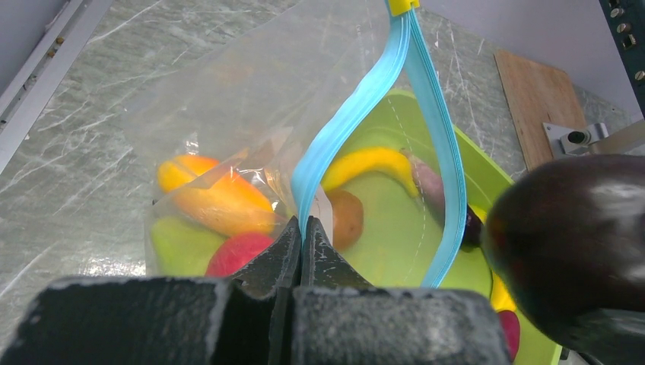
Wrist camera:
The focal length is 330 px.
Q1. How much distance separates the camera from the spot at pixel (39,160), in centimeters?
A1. 32.0 centimeters

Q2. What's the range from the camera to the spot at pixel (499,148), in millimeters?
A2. 592 millimeters

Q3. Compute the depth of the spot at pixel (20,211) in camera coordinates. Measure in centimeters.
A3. 30.0 centimeters

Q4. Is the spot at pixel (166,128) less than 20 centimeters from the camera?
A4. no

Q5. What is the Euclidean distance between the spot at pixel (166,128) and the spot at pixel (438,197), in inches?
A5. 14.3 inches

